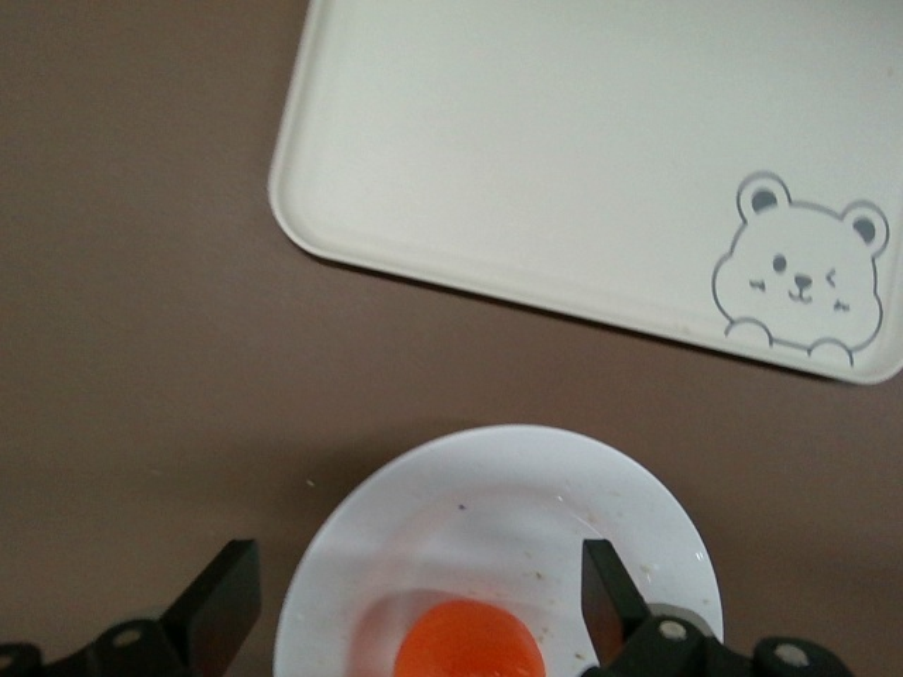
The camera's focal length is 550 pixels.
Q1. How far to go forward till I'm level with the plate at <484, 514>? A rough figure will do.
A1. Approximately 123 millimeters.

Q2. How should I move — left/right, up/down — so the gripper aims at the tray at <675, 169>? A rough figure will do.
A2. Move the gripper 134 millimeters to the right and 148 millimeters up.

Q3. Is 90 millimeters more than the distance from the fingertips to the orange?
A3. no

Q4. How far do I need to slide sideways to line up with the plate at <484, 514>? A rough figure will do.
A4. From here, 25 millimeters to the right.

Q5. Tell me how much farther the gripper must advance to line up with the tray at <675, 169>. A rough figure will do.
A5. The tray at <675, 169> is 157 millimeters ahead.

